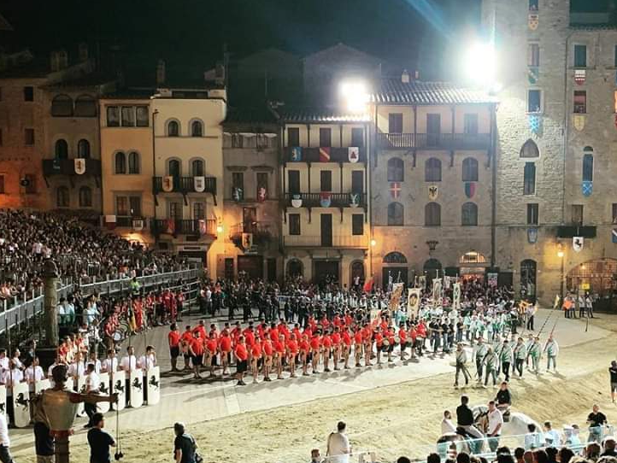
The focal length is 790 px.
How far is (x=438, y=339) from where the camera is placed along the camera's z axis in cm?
3150

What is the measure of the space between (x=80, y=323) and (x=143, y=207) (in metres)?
25.2

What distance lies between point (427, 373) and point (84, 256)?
1756 centimetres

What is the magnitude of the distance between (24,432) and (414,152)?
38.0 m

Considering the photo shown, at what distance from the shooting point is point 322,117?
2078 inches

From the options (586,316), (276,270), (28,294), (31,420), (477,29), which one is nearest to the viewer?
(31,420)

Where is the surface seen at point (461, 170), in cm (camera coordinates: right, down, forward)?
(1048, -418, 5382)

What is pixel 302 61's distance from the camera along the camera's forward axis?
194ft

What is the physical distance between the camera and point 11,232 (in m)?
36.3

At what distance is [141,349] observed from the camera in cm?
2861

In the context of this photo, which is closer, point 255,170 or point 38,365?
point 38,365

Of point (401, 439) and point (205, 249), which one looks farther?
point (205, 249)

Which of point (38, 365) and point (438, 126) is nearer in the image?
point (38, 365)

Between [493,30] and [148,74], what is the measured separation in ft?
80.0

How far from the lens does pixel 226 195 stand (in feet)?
174

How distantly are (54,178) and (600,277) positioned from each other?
36959 millimetres

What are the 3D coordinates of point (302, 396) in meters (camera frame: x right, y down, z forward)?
(-0.19, 4.94, 23.48)

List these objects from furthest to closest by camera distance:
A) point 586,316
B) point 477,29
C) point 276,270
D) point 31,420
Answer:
point 477,29 → point 276,270 → point 586,316 → point 31,420

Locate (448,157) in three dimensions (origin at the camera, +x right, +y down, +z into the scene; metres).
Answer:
(9.48, -5.01, 53.61)

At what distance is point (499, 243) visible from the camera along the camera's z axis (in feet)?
175

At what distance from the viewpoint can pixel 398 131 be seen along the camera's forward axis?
175ft

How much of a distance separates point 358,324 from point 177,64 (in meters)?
36.9

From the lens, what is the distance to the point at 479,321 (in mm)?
31488
